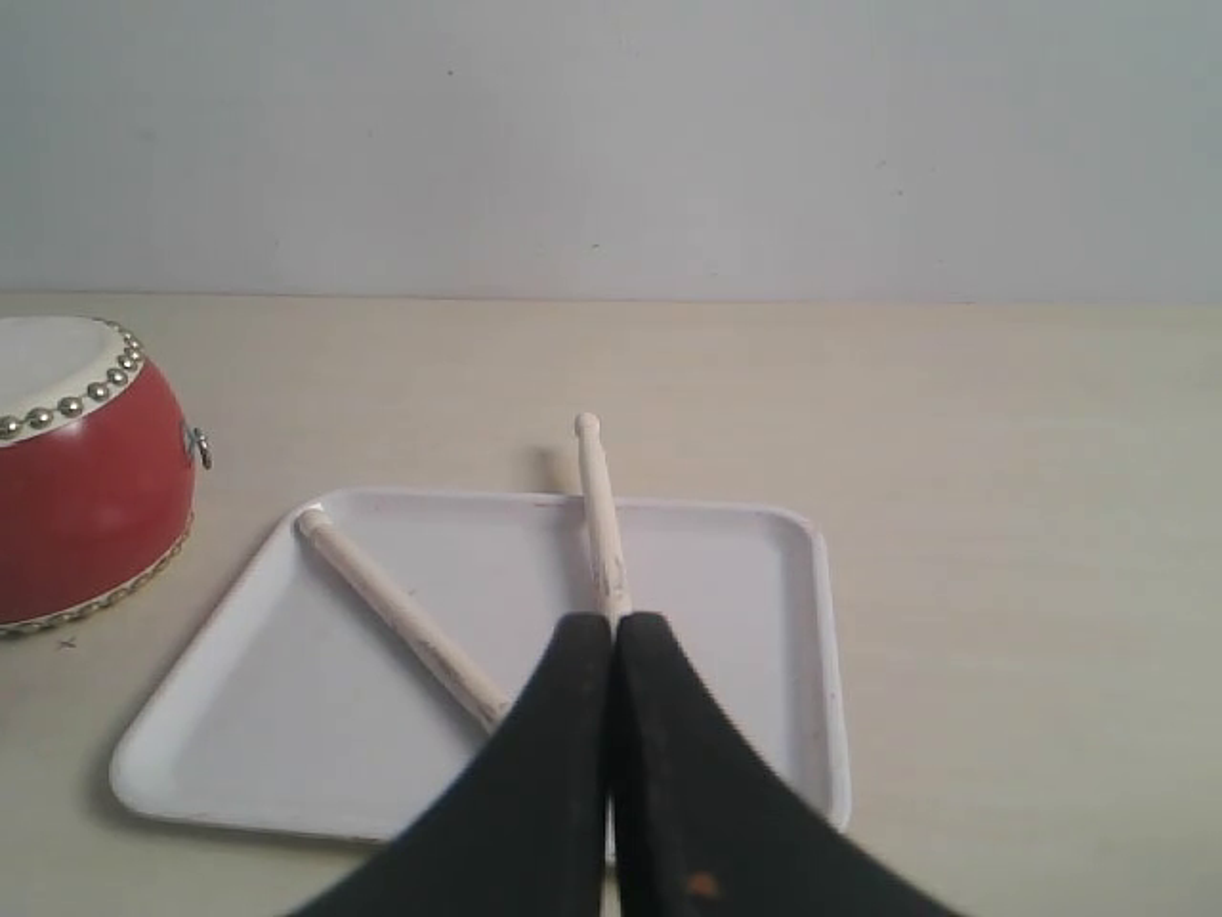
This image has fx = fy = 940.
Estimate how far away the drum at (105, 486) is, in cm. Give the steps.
True size ≈ 11.9 cm
Edge pixels: (105, 321), (105, 606)
Size in the image = 606 - 321 = 285 px
Distance = focal length · true size / size in the image = 940 · 11.9 / 285 = 39.2 cm
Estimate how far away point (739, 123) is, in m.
0.606
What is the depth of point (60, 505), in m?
0.357
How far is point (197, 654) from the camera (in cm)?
39.4
